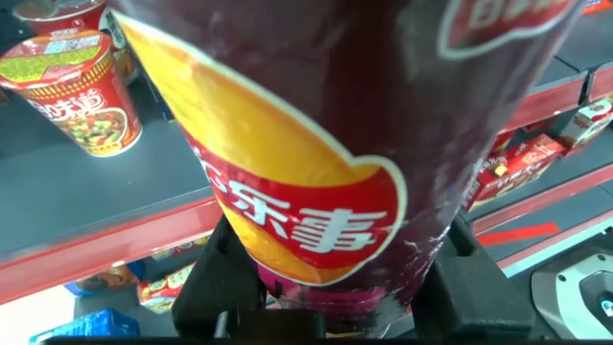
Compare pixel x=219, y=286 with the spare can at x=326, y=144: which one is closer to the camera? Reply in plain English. Between pixel x=219, y=286 and the spare can at x=326, y=144, the one closer to the camera is the spare can at x=326, y=144.
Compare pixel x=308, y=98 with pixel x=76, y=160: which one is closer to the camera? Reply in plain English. Between pixel x=308, y=98 and pixel x=76, y=160, the one closer to the camera is pixel x=308, y=98.
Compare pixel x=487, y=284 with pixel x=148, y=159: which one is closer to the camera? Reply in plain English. Between pixel x=487, y=284 and pixel x=148, y=159, the one closer to the camera is pixel x=487, y=284.
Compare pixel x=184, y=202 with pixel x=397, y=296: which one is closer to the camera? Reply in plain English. Between pixel x=184, y=202 and pixel x=397, y=296, the one closer to the camera is pixel x=397, y=296.
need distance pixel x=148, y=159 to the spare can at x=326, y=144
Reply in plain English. Taking depth into account, pixel x=148, y=159 and the spare can at x=326, y=144 are 12.7 in apart.
